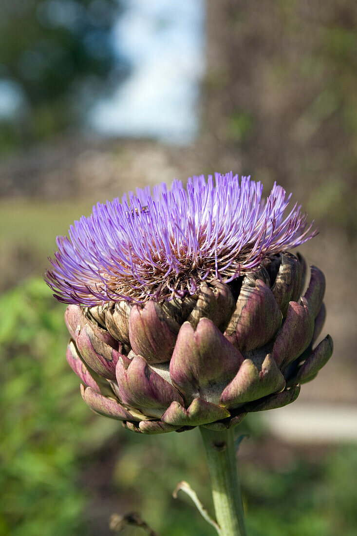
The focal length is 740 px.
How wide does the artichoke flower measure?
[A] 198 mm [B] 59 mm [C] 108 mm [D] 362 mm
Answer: [C]
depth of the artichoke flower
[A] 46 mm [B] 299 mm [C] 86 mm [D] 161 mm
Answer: [B]
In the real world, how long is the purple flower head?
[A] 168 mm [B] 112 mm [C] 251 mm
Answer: [B]
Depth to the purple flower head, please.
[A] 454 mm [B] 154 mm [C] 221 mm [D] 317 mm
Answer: [D]
